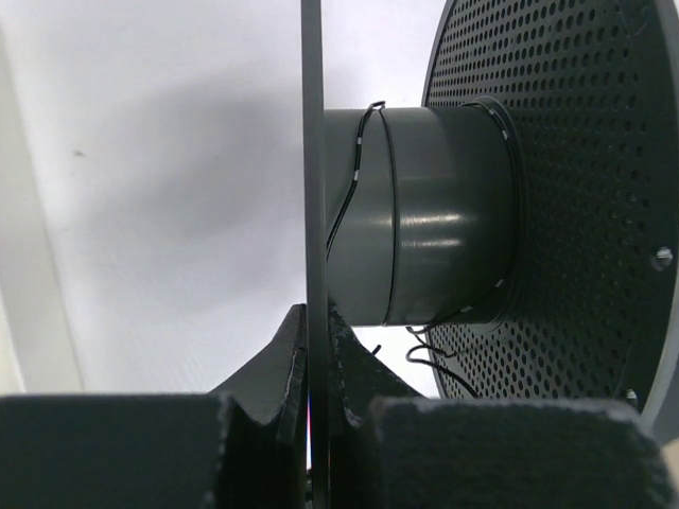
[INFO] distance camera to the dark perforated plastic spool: 11.8 centimeters
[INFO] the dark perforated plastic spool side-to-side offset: Right by 6.4 centimeters
